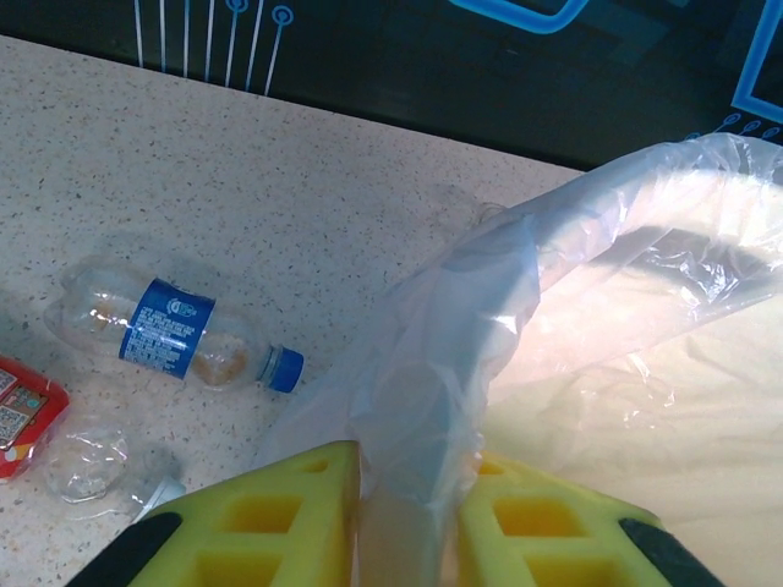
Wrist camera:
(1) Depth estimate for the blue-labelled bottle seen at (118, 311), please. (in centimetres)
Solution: Approximately 28.6 cm
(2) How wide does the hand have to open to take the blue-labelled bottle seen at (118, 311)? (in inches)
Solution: Approximately 2.0 in
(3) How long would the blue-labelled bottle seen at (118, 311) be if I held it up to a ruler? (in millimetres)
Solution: Approximately 152 mm
